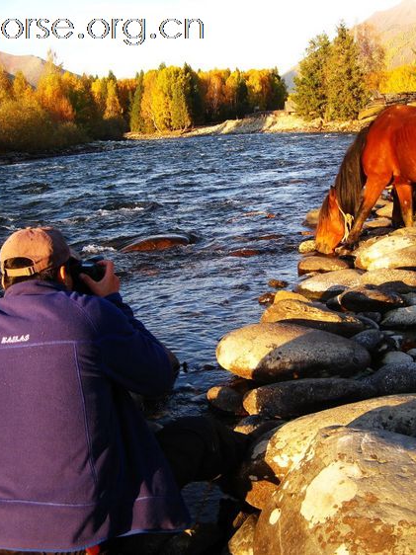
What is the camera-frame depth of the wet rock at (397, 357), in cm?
532.0
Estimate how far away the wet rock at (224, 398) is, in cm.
494.1
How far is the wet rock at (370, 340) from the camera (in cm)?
549.6
